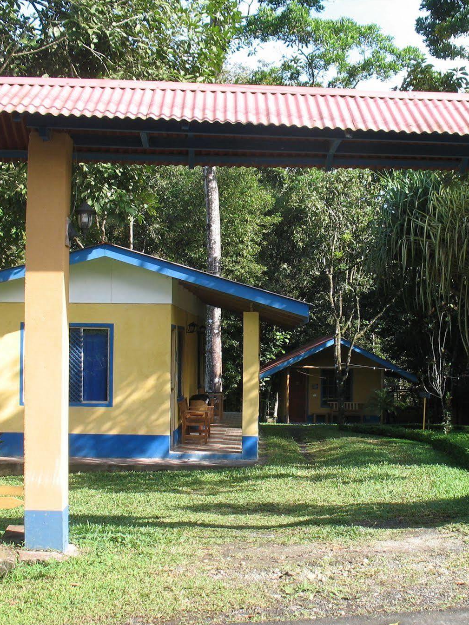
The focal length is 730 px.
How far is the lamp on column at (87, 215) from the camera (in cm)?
764.5
